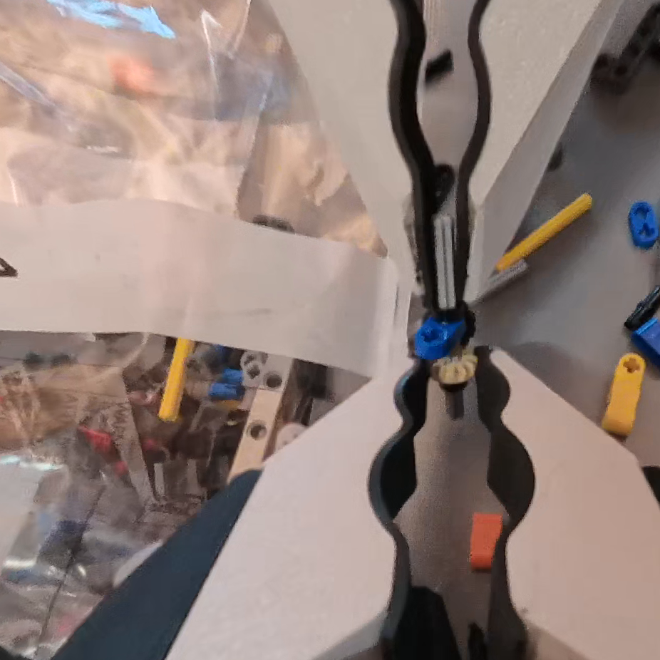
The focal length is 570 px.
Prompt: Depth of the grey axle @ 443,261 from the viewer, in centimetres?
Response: approx. 11.8 cm

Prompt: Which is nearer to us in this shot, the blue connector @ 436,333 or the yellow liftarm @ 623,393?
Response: the blue connector

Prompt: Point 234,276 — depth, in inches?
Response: approx. 7.0 in

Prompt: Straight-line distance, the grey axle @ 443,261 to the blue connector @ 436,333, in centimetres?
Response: approx. 1.9 cm

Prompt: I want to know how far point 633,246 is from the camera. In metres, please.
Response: approx. 0.178 m

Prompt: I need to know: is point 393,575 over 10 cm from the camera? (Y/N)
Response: N

